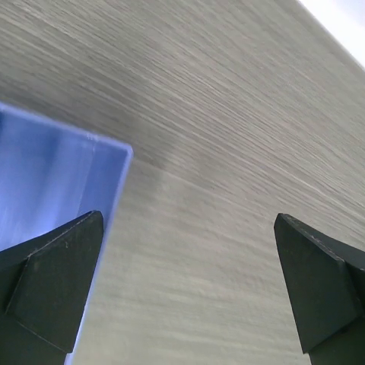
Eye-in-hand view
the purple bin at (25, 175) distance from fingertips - 4.6 inches
